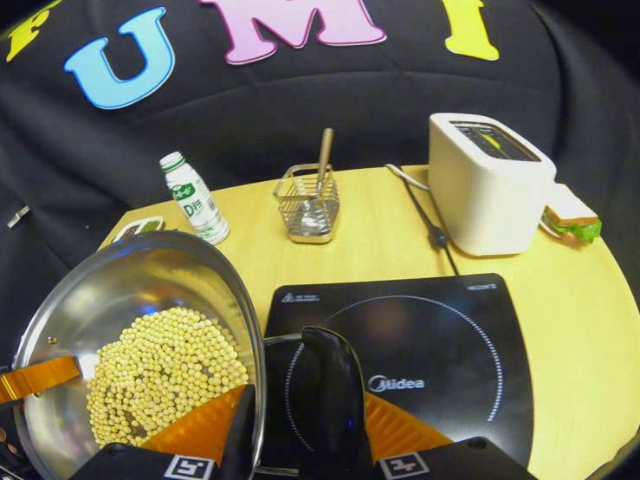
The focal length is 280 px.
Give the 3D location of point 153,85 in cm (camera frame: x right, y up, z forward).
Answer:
(-41.0, 47.9, 52.1)

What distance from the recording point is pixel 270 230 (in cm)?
51.4

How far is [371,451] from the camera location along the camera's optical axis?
67mm

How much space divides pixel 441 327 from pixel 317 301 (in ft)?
0.461

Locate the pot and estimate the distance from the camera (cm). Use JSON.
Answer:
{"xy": [126, 313], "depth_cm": 21.3}

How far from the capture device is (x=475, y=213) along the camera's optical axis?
31.6 centimetres

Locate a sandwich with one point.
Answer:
(573, 218)

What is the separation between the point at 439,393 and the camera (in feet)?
0.635

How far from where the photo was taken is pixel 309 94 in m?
0.612

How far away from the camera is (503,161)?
25.8 centimetres

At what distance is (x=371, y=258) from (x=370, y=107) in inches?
18.79

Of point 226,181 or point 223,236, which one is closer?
point 223,236

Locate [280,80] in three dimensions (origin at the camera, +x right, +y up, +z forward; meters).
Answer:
(-0.085, 0.455, 0.579)

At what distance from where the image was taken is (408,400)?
0.640 ft

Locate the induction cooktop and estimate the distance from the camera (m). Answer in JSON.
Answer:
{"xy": [429, 339], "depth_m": 0.239}

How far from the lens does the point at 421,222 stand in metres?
0.449

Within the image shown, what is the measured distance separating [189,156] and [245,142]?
176 mm

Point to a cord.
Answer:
(425, 214)

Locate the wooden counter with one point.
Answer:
(586, 313)

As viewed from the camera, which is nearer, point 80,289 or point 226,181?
point 80,289

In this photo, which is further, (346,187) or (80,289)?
(346,187)

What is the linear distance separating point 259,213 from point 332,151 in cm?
31.4
